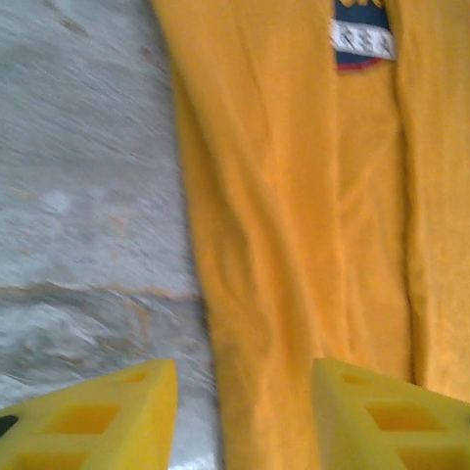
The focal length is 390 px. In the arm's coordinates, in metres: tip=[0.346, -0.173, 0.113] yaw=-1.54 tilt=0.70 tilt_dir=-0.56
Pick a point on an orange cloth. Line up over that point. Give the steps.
Orange cloth: at (347, 206)
Where the gripper would land: (156, 332)
Offset right in the picture ≈ 0.107 m
Offset up in the picture ≈ 0.067 m
Picture right, in the arm's axes = (cos(yaw), sin(yaw)) = (cos(-1.54), sin(-1.54)) = (0.031, -1.000)
Picture up, in the arm's axes = (-sin(yaw), cos(yaw)) = (1.000, 0.031)
Move = offset right · picture right + offset up · picture up = 0.107 · (0.031, -1.000) + 0.067 · (1.000, 0.031) = (0.070, -0.105) m
Goal = tip + move = (0.346, -0.173) + (0.070, -0.105) = (0.416, -0.278) m
Length of the move = √(0.070² + (-0.105)²) = 0.126 m
Lined up before moving (within 0.02 m)? 0.126 ≥ 0.02, so no
